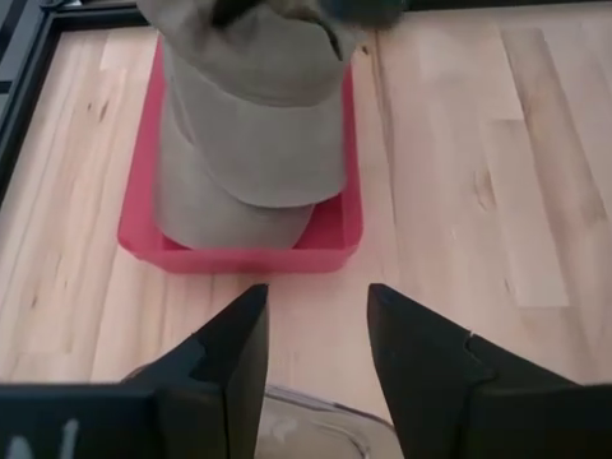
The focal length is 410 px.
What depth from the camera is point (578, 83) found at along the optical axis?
44.4 cm

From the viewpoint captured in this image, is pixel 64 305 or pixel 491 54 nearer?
pixel 64 305

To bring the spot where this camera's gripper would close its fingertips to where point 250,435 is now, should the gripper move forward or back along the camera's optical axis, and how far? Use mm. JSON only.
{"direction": "back", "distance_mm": 29}

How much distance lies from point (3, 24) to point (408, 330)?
2.445m

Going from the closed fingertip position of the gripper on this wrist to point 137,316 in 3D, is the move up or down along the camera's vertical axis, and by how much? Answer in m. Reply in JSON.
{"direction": "down", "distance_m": 0.054}

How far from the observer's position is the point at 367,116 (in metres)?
0.432

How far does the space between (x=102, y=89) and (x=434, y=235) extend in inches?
15.44

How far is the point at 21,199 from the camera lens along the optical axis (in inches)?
15.56

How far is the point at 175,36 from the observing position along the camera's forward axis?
0.271 metres

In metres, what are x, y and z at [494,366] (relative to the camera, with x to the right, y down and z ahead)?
(0.028, 0.021, 0.064)

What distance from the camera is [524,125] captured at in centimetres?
42.2

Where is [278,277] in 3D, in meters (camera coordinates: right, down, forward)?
(-0.024, 0.041, 0.355)

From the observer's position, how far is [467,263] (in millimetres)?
360

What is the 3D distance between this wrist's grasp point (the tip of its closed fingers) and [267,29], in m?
0.212

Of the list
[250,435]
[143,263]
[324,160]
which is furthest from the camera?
[143,263]

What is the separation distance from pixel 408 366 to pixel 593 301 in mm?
341

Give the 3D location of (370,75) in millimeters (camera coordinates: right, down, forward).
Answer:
(70, -168, 457)

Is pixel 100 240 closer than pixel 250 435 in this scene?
No

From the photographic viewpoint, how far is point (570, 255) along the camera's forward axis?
36.1 centimetres

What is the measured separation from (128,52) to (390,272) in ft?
1.314

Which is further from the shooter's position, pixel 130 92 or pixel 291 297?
pixel 130 92

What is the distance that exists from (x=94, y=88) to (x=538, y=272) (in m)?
0.491

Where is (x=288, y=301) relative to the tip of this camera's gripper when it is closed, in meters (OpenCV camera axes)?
(-0.019, 0.040, 0.235)

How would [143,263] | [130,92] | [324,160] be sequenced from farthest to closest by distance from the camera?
1. [130,92]
2. [143,263]
3. [324,160]

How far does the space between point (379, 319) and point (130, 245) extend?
259 millimetres

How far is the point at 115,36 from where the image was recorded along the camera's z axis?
0.499 m

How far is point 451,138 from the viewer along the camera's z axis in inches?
16.44
